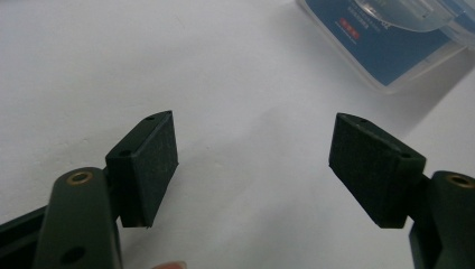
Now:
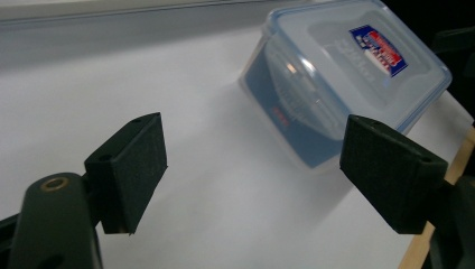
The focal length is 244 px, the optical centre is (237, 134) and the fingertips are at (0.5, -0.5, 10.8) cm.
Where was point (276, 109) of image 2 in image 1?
[343, 20]
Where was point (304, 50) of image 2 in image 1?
out of view
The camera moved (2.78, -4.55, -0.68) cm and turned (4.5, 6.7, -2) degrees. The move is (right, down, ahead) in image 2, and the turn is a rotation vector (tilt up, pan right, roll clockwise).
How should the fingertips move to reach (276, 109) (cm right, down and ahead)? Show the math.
Same point in image 1: (343, 20)
Lens distortion: small
Corrected for the turn = (343, 20) rotated by (-4.5, -6.7, 2) degrees = (311, 50)
Parallax in y = 50 − 109 = -59 px
Pixels from centre = 50 − 134 = -84 px
Depth = (focal length × move down − pixels from centre × move ahead) / parallax = (244 × (-4.55) − (-84) × (-0.68)) / (-59) = (-1110.2 − 57.12) / (-59) = -1167.32 / (-59) = 19.8 cm
Right of the camera = (x − centre x) × depth / focal length = (276 − 237) × 19.8 / 244 = 3.2 cm
Down from the camera = (y − centre y) × depth / focal length = (109 − 134) × 19.8 / 244 = -2.0 cm
Offset = (right, down, depth) − fingertips = (3.2, -2.0, 19.8) − (0.5, -0.5, 10.8) = (2.7, -1.5, 9.0) cm
Between the fingers? no
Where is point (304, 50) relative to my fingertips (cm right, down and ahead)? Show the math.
Same point in image 1: out of view, so can't triangulate
Depth by eye ≈ 16.8 cm
Right of the camera = (x − centre x) × depth / focal length = (304 − 237) × 16.8 / 244 = 4.6 cm
Down from the camera = (y − centre y) × depth / focal length = (50 − 134) × 16.8 / 244 = -5.8 cm
Offset = (right, down, depth) − fingertips = (4.6, -5.8, 16.8) − (0.5, -0.5, 10.8) = (4.1, -5.3, 6.0) cm
Between the fingers? no
